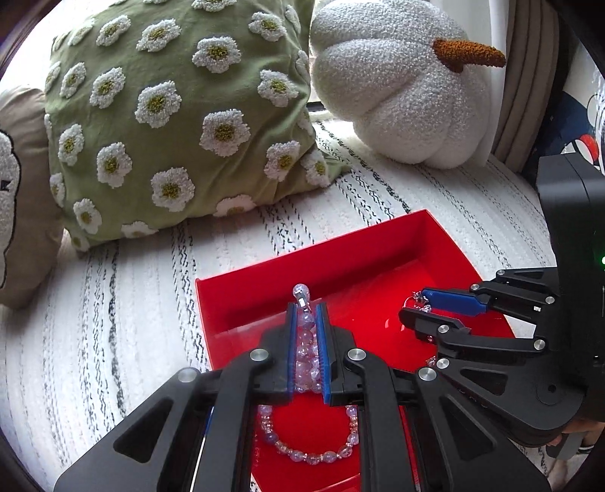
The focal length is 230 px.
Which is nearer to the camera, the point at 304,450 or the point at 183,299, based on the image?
the point at 304,450

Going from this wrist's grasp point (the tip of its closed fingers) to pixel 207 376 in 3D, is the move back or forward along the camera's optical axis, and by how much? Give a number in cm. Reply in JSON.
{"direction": "back", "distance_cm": 6.3}

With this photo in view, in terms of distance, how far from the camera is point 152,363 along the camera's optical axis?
0.515ft

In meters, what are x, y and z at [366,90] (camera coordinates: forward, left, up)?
(0.237, -0.082, 0.205)

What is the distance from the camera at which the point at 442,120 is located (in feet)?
0.764

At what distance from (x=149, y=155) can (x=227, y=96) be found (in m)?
0.091

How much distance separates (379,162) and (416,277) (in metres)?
0.200

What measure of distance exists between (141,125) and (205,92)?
0.067 meters

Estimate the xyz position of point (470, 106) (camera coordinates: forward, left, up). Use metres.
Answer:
(0.221, -0.245, 0.209)

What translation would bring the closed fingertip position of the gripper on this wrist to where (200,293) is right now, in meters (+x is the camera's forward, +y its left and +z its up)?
(0.007, 0.064, 0.008)

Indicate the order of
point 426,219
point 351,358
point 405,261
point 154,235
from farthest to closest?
1. point 154,235
2. point 405,261
3. point 426,219
4. point 351,358

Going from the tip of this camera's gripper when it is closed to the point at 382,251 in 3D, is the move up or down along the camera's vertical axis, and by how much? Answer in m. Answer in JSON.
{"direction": "up", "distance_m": 0.035}

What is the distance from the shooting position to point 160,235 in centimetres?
24.0

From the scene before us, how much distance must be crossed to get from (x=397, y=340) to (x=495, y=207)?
30.7cm

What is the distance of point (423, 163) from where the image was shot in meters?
0.338

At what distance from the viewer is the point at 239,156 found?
0.674ft

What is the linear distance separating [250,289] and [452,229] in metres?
0.250

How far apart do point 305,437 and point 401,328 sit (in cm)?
11.9

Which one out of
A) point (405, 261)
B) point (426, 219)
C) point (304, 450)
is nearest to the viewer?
point (304, 450)

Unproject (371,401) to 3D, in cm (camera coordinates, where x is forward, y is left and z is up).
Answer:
(5.3, -1.9, -4.1)

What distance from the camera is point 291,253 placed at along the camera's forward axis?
0.161 metres

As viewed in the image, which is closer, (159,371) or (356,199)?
(159,371)

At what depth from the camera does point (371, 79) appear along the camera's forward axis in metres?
0.223

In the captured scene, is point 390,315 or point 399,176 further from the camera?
point 399,176

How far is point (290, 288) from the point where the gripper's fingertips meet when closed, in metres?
0.057

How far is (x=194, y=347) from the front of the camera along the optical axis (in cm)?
17.0

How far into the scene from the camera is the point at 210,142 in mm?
186
